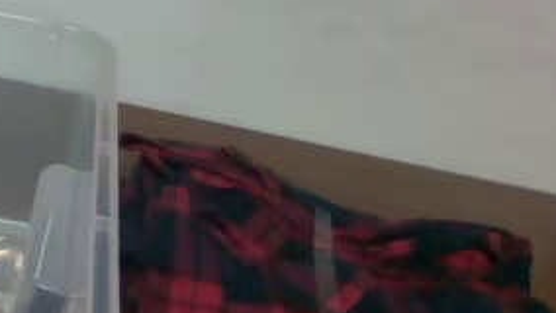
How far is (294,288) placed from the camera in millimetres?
359

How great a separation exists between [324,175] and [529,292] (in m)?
0.205

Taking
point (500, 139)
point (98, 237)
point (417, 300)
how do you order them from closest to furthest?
1. point (98, 237)
2. point (417, 300)
3. point (500, 139)

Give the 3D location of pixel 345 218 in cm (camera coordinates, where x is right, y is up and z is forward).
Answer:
(4.5, -4.4, 46.5)

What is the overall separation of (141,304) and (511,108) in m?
0.500

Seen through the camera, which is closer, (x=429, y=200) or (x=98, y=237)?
(x=98, y=237)

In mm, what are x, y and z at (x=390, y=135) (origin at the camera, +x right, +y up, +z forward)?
(111, 20, 689)

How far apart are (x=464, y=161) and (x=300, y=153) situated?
19.4 cm

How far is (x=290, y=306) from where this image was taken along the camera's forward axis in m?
0.347

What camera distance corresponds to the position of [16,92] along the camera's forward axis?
1.124 feet

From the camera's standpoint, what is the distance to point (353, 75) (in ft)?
2.140

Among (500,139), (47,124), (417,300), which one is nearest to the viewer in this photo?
(47,124)

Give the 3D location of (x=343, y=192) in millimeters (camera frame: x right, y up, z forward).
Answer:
(56, -33, 590)

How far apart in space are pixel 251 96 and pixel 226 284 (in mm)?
319

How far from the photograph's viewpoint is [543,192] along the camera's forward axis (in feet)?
2.483

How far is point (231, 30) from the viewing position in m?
0.606

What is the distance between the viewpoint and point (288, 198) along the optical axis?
450mm

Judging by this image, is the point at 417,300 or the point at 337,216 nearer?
the point at 417,300

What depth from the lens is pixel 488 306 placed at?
416mm

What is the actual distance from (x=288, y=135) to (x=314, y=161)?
0.166 ft

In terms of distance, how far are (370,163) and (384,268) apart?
25.8 centimetres

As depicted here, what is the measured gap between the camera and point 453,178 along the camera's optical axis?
27.80 inches

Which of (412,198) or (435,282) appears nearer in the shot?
(435,282)
